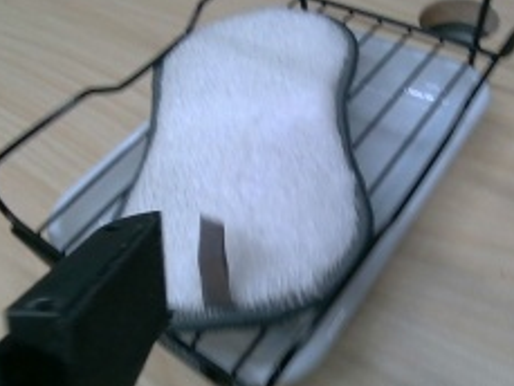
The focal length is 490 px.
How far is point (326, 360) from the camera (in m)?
0.189
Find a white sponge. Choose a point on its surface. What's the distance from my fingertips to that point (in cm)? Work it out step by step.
Where the fingertips would meet: at (340, 232), depth ≈ 11.2 cm
White sponge: at (248, 164), depth ≈ 17.8 cm
Forward = object depth - fingertip depth = 17.8 - 11.2 = 6.6 cm
Right of the fingertips ≈ -2.8 cm
Down from the fingertips ≈ -2.1 cm
Straight-line distance = √(forward² + right² + down²) = √(6.6² + (-2.8)² + (-2.1)²) = 7.5 cm
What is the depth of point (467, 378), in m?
0.181
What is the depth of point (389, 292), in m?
0.204
